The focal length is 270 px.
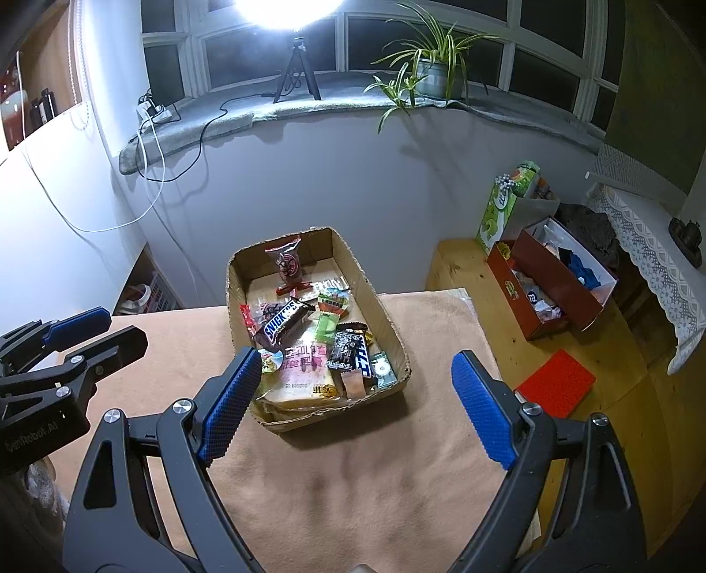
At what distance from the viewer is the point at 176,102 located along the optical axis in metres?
0.865

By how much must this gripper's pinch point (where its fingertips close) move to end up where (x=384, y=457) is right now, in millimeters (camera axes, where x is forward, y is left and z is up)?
(119, -32, -158)

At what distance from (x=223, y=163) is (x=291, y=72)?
289mm

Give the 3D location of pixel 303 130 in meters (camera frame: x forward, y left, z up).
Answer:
(0.553, 0.117, 0.340)

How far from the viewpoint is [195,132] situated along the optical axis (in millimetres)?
498

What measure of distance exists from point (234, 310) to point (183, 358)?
0.117 meters

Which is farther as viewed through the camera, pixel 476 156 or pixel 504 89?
pixel 504 89

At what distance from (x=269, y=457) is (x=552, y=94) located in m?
2.062

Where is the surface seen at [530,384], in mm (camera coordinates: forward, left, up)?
(499, -406, -244)

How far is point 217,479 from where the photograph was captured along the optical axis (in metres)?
0.218

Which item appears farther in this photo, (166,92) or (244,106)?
(166,92)

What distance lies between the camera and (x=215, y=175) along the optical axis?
0.597 meters

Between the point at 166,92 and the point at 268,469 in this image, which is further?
the point at 166,92

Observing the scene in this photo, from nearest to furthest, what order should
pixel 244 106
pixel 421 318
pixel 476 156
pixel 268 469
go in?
pixel 268 469
pixel 421 318
pixel 244 106
pixel 476 156

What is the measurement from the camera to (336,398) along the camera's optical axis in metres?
0.256

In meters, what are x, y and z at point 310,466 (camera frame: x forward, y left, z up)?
(0.241, 0.047, -0.205)

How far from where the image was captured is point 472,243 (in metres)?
0.849

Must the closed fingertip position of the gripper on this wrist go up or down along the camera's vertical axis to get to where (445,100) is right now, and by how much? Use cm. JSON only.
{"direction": "up", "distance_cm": 42.8}

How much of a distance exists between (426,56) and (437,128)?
0.634ft

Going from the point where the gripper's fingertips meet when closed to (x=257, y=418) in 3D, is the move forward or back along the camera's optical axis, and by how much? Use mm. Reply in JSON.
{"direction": "forward", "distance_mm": 89}

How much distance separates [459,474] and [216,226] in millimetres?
801

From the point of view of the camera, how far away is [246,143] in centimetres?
55.2

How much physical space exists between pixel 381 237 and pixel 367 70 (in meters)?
0.905

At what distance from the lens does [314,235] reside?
1.332ft

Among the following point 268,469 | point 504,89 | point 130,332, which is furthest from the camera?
point 504,89

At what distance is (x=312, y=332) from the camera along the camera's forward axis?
0.311 metres

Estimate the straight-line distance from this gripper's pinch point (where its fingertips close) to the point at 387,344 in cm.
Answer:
19.2
